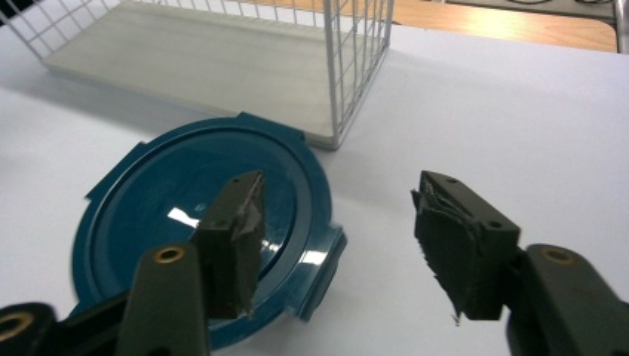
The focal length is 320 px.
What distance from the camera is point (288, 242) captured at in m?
0.169

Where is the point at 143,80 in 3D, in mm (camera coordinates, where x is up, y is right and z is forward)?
(106, -187, 352)

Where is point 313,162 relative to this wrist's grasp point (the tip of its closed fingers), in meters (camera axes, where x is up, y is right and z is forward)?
(0.016, -0.009, 0.084)

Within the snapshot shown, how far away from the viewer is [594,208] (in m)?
0.233

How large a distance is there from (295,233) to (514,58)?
0.306 meters

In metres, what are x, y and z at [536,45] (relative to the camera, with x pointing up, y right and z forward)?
(0.139, 0.234, 0.336)

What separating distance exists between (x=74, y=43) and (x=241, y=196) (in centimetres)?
46.4

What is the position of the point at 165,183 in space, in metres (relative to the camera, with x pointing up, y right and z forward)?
(-0.004, -0.095, 0.206)

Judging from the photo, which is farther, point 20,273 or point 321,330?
point 20,273

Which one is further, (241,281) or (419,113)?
(419,113)

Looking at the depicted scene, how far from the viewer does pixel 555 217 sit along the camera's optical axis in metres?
0.233

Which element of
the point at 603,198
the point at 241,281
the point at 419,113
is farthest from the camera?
the point at 419,113

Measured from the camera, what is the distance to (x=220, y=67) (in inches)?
13.82

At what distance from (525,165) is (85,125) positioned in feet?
1.397

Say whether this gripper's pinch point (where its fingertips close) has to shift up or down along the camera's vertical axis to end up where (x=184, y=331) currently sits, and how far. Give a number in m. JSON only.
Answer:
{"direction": "down", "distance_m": 0.017}

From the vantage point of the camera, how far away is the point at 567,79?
30.5cm

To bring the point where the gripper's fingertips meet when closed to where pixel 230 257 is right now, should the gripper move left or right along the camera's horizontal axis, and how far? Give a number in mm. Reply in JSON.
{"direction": "left", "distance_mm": 28}

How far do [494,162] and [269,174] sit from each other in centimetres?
18.8

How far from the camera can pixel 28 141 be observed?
33.6cm

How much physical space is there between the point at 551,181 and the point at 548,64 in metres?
0.144

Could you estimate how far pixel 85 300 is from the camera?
162mm

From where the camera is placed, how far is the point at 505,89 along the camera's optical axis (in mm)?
306

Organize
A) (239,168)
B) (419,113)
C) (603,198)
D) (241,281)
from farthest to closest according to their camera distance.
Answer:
(419,113)
(603,198)
(239,168)
(241,281)

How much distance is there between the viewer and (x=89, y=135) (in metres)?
0.332

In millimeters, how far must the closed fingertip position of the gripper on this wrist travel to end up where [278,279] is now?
68

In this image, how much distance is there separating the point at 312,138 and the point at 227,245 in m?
0.219
